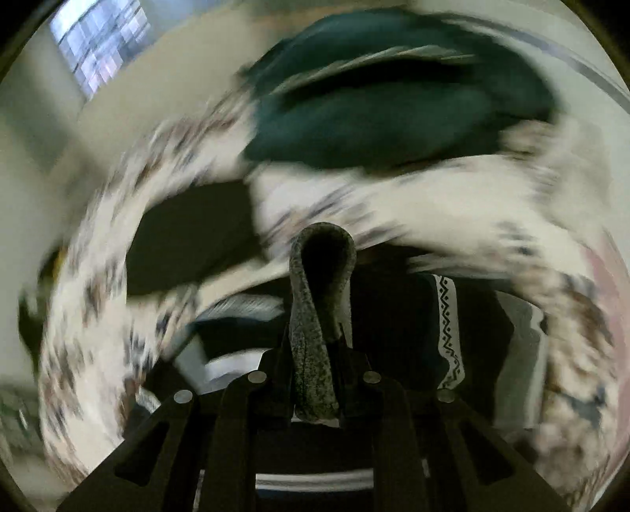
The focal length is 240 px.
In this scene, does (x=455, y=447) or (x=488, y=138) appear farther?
(x=488, y=138)

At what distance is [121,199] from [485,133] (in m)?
0.809

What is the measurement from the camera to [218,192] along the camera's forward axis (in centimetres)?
39.0

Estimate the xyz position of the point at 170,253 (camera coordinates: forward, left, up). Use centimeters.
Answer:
(34.7, 23.6, 1.7)

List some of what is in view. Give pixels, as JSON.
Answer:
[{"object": "pink cloth", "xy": [606, 284]}, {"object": "dark green garment", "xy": [393, 106]}, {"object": "window", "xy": [102, 35]}]

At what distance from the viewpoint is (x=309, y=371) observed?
0.085 m

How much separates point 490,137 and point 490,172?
0.089 m

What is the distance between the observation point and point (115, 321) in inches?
13.65

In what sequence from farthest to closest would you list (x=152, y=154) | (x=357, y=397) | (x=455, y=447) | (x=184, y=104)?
(x=184, y=104), (x=152, y=154), (x=357, y=397), (x=455, y=447)

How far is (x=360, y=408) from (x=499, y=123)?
0.496 m

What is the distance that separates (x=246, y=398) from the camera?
0.067 metres

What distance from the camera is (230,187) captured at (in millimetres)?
394

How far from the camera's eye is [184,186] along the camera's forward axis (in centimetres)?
41.5

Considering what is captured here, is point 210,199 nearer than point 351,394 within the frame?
No

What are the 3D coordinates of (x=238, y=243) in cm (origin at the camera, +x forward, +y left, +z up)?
(34.1, 11.2, 3.1)

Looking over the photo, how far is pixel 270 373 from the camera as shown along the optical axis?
84 millimetres

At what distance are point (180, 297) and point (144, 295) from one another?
0.094m

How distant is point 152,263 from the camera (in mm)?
348
